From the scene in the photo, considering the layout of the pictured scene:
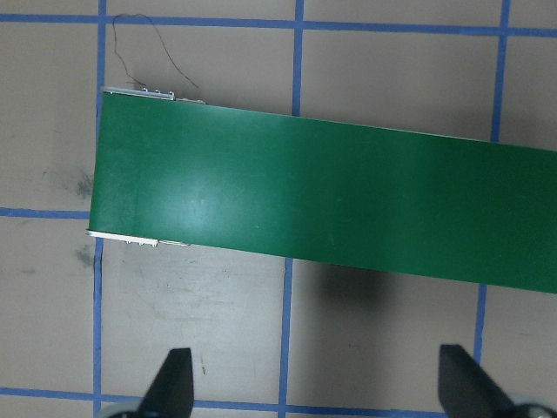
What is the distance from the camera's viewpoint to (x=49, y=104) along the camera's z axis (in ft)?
1.644

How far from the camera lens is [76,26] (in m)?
0.494

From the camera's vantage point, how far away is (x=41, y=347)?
52.0 centimetres

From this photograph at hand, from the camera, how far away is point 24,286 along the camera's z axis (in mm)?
515

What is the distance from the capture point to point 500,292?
49.9 centimetres

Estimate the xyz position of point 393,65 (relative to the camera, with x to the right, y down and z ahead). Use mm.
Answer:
(135, -173, 487)

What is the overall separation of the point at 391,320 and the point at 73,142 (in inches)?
17.94

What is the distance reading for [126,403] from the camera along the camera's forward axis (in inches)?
20.50

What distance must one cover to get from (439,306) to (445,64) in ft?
0.970

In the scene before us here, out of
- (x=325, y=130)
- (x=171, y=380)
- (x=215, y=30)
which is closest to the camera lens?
(x=171, y=380)

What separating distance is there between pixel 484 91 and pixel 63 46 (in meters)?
0.518

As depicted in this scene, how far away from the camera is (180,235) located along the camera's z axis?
43.1cm

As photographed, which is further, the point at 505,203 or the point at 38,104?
the point at 38,104

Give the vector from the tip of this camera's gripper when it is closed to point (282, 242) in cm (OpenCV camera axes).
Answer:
(-1.2, -2.2, 27.1)

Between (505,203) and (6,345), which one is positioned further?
(6,345)

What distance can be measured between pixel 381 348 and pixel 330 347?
2.54 inches

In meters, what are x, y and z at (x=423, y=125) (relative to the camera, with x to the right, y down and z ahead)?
(0.172, -0.101, 0.491)

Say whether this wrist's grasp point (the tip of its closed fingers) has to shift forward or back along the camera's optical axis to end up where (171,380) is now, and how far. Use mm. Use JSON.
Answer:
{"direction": "back", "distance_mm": 39}

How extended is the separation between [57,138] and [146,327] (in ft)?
0.866

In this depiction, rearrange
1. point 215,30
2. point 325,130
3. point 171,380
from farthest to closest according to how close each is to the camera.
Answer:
point 215,30
point 325,130
point 171,380

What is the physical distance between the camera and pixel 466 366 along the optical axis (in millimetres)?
127

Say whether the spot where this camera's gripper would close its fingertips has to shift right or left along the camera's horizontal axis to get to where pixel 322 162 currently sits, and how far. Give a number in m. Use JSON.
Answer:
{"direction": "right", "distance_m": 0.031}

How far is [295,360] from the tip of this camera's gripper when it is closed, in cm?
37.5

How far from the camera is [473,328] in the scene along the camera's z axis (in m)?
0.503

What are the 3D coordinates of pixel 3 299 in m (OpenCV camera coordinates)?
(-0.359, 0.117, 0.517)

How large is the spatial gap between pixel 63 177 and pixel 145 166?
0.152 metres
